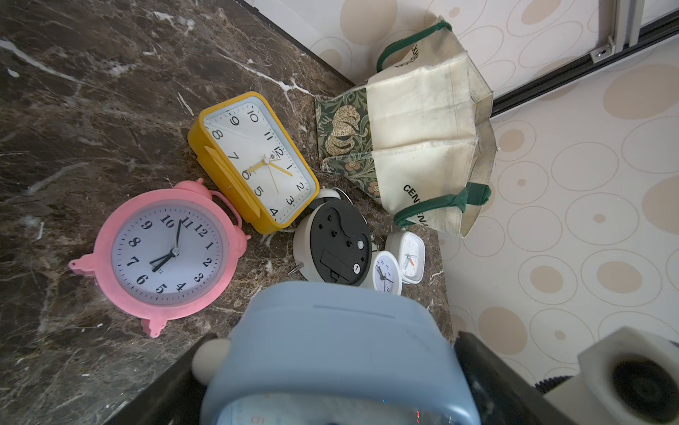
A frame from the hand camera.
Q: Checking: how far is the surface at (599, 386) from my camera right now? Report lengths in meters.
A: About 0.107 meters
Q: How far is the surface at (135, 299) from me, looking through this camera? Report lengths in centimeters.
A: About 17.8 centimeters
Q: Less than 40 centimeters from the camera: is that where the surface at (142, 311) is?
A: Yes
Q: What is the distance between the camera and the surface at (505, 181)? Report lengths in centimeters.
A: About 63.3 centimeters
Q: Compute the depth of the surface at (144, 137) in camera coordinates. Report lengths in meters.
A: About 0.238 meters
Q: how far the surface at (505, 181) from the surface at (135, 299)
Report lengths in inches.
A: About 30.2 inches
